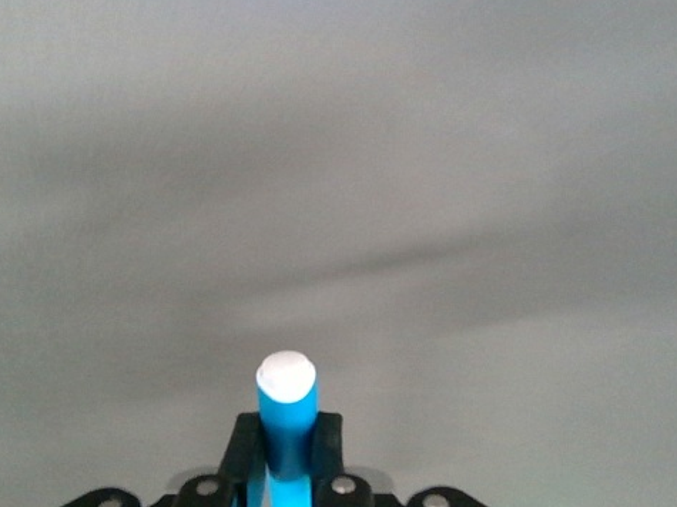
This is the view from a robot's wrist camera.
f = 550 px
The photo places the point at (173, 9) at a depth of 0.17 m.
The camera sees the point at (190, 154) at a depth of 0.19 m.
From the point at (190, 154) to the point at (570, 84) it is 0.13 m.
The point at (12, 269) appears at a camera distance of 0.21 m.
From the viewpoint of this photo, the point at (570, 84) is 0.19 m away.
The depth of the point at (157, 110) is 0.18 m.
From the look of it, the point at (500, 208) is 0.21 m from the camera.
